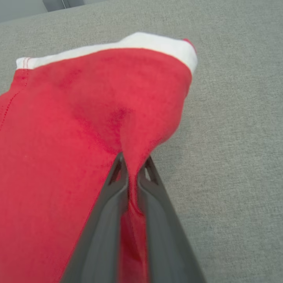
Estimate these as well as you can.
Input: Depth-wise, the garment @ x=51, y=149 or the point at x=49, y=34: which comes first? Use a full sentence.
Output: Of the two, the garment @ x=51, y=149 and the point at x=49, y=34, the one nearest the camera is the garment @ x=51, y=149.
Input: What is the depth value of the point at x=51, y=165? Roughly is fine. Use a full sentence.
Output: The photo places the point at x=51, y=165 at a depth of 14 cm.
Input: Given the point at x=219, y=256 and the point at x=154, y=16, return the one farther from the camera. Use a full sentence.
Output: Of the point at x=219, y=256 and the point at x=154, y=16, the one with the larger depth is the point at x=154, y=16.
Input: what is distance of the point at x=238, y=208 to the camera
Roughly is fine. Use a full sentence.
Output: The distance from the camera to the point at x=238, y=208 comes out to 15 cm.
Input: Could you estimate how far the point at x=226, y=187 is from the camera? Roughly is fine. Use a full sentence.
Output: The distance from the camera to the point at x=226, y=187 is 16 cm.
